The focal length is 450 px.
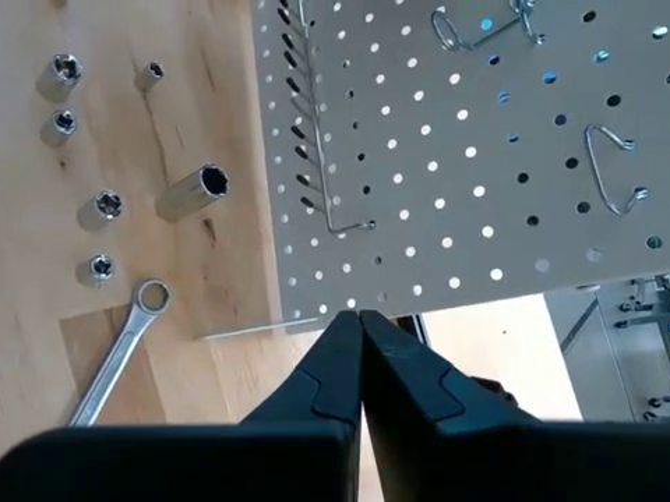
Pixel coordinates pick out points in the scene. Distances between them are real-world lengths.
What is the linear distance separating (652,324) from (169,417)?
13.821 feet

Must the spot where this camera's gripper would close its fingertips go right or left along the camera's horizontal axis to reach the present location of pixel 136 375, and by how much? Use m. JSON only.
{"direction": "left", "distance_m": 0.125}

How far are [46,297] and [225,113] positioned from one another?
0.665ft

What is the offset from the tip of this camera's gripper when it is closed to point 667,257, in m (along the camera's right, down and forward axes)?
(0.156, -0.016, 0.115)

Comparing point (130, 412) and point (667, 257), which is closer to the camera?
point (667, 257)

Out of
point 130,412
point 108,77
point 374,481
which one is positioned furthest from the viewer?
point 374,481

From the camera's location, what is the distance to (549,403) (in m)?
0.93

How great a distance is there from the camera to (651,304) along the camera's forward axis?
12.141 feet

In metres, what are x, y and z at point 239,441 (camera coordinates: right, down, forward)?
(-0.007, 0.015, 0.035)

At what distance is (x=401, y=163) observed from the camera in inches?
12.07

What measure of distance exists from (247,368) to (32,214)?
0.17 metres

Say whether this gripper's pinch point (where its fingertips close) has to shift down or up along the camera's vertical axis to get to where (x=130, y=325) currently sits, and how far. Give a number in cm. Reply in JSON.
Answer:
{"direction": "down", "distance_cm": 2.5}

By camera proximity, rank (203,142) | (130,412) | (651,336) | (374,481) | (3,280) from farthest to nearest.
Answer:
1. (651,336)
2. (374,481)
3. (203,142)
4. (130,412)
5. (3,280)

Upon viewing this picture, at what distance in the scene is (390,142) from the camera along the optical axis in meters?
0.31

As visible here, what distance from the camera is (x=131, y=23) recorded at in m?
0.32

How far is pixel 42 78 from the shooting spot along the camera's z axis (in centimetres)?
25.2

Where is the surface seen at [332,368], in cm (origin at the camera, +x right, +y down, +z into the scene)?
(0.0, 1.9, 7.4)

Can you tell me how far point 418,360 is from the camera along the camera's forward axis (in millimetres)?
77

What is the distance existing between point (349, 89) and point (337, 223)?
9.9 cm

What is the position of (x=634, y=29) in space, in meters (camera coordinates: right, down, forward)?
(0.156, -0.115, 0.240)

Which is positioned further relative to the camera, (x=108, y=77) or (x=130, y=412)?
(x=108, y=77)

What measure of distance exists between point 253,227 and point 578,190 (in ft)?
0.75

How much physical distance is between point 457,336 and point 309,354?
2.075ft

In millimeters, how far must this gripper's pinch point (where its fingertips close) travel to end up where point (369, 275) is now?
199

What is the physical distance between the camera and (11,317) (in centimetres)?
22.1

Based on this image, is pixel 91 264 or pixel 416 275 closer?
pixel 91 264

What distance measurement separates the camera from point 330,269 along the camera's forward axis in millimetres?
325
